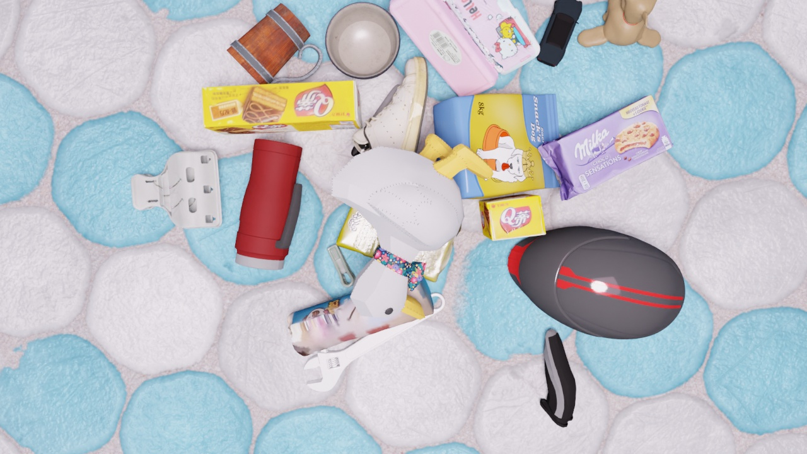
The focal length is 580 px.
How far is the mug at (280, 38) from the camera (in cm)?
91.4
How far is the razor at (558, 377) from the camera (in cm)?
96.2
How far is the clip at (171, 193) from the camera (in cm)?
94.5
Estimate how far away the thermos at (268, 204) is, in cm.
91.7
